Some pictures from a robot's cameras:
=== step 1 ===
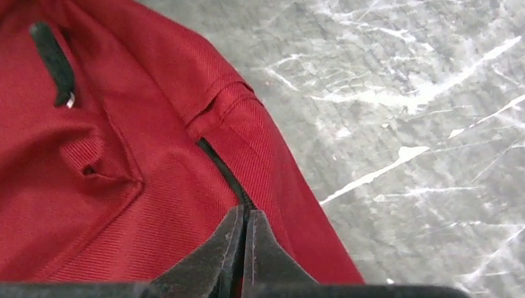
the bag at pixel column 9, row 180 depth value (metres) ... 0.17
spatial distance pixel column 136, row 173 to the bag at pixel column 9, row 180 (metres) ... 0.05
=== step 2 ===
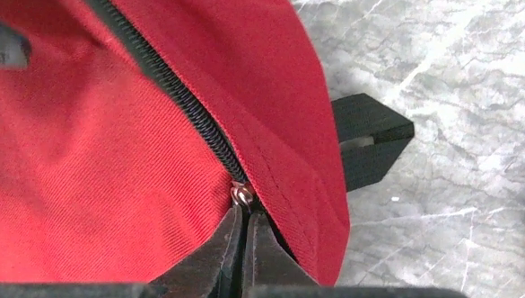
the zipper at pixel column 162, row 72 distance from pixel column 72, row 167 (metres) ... 0.09
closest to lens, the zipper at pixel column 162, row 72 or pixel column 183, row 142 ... zipper at pixel column 162, row 72
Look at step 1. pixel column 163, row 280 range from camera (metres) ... 0.08
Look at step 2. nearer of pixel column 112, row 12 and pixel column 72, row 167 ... pixel column 112, row 12
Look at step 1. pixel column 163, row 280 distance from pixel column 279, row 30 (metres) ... 0.26
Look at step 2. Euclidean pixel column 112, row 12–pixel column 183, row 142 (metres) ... 0.06
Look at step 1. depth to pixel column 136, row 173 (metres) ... 0.18
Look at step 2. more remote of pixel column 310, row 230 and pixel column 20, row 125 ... pixel column 20, row 125
